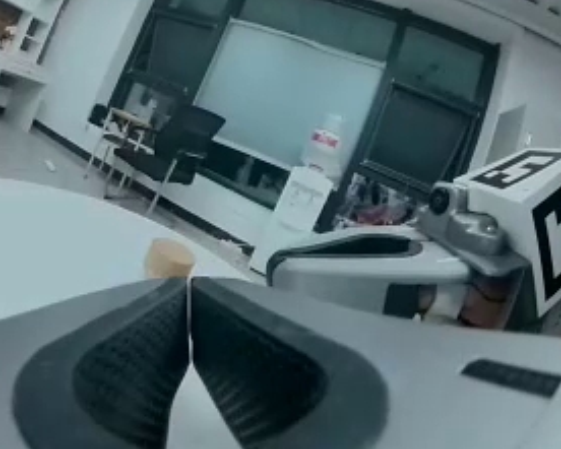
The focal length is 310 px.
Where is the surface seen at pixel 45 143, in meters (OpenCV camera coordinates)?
(-2.327, -0.708, 2.410)

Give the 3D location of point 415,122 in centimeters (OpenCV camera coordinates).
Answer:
(127.4, -85.9, 275.6)

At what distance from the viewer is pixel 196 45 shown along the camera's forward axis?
2.752m

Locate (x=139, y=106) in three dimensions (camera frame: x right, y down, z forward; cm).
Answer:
(-150.6, -124.5, 290.3)

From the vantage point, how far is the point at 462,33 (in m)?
2.571

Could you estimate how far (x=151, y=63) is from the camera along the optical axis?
281.9 cm

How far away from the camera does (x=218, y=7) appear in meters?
2.657

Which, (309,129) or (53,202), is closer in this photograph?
(53,202)

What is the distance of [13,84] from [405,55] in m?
4.254

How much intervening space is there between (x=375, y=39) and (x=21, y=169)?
3.309 meters

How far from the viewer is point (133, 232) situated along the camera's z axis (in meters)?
0.445

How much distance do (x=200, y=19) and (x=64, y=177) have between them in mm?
2157

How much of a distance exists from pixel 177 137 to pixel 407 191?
6.799 ft

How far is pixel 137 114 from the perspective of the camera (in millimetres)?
2922

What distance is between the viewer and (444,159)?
2.805 m

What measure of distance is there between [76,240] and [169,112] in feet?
9.575

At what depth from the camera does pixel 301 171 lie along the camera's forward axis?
89.71 inches

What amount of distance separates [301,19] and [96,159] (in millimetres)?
2562

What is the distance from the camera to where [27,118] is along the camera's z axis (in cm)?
235.9

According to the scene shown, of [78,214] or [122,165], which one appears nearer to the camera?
[78,214]

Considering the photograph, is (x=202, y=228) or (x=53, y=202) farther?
(x=202, y=228)
